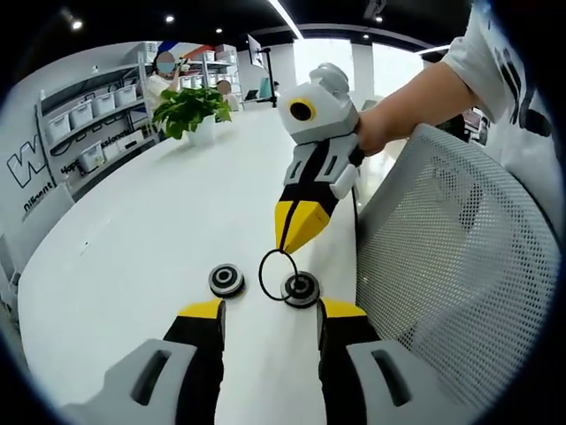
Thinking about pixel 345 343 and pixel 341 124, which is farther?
pixel 341 124

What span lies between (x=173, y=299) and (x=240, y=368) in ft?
0.405

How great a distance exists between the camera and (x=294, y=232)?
0.153 metres

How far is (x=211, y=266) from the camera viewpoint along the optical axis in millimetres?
240

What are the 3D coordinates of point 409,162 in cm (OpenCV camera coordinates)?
(17.7, -7.1, 20.1)

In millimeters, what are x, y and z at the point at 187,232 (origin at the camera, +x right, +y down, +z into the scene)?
(-158, 30, 298)

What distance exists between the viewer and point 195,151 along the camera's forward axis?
0.688m

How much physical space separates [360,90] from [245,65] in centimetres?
331.7

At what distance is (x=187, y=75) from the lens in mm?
2383

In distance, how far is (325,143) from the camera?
7.53 inches

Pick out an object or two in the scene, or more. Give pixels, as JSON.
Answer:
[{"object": "grey mesh chair", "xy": [442, 266]}]

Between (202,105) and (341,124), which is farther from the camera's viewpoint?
(202,105)

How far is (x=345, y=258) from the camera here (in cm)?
23.5

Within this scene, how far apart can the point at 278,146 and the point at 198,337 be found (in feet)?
2.017

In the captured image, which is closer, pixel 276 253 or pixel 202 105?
pixel 276 253

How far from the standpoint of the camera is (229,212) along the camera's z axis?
335 millimetres

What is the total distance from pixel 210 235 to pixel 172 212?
139 millimetres

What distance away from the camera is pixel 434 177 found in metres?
0.162
